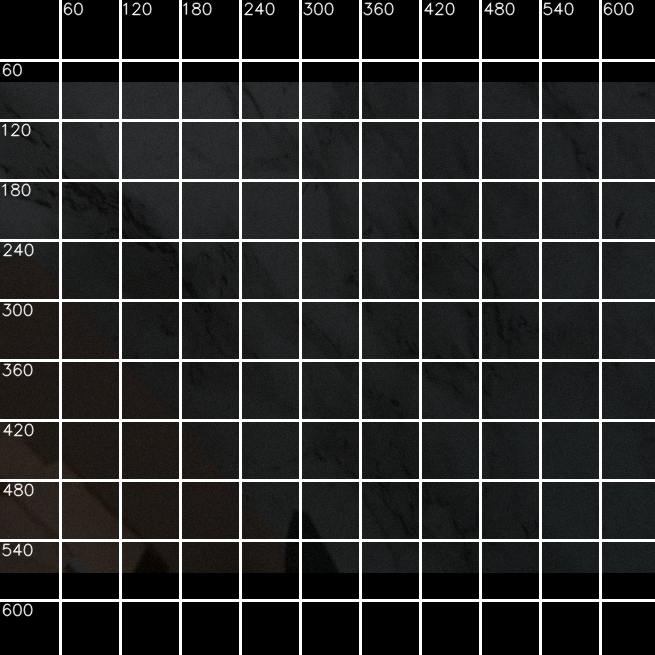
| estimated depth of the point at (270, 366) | 13.8 centimeters |
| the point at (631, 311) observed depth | 21.1 centimeters |
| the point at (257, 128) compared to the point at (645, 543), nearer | The point at (257, 128) |
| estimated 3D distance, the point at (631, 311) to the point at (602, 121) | 7.5 centimeters |
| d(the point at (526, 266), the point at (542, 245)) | 1.2 centimeters |
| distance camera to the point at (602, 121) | 20.7 centimeters |
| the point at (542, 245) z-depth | 19.0 centimeters |
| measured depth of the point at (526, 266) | 18.6 centimeters |
